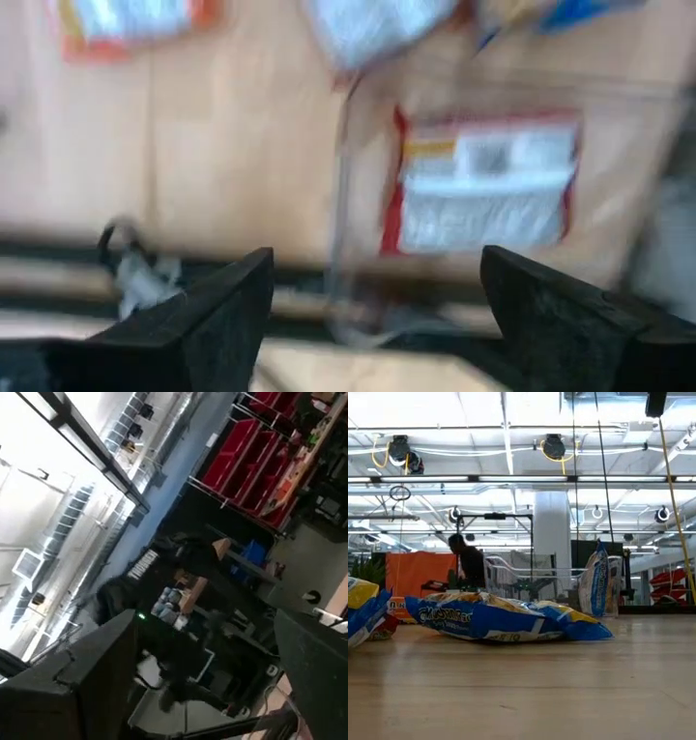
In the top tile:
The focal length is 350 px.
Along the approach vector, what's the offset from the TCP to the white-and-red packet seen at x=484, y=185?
Close to 14.0 cm.
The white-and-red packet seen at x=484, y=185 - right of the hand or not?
Yes
